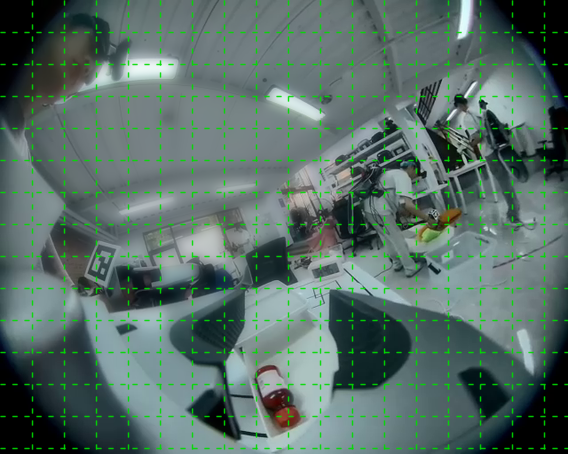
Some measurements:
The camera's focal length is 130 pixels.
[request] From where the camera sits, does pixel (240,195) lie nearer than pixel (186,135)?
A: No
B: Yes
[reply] A
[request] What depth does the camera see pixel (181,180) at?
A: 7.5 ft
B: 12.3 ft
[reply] A
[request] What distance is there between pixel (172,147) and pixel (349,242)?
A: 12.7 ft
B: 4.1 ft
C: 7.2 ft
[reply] A
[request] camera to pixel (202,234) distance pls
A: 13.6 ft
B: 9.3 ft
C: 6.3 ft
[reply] A
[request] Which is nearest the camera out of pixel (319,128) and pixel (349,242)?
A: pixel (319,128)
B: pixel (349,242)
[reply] A
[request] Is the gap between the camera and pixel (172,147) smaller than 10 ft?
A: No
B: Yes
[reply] B
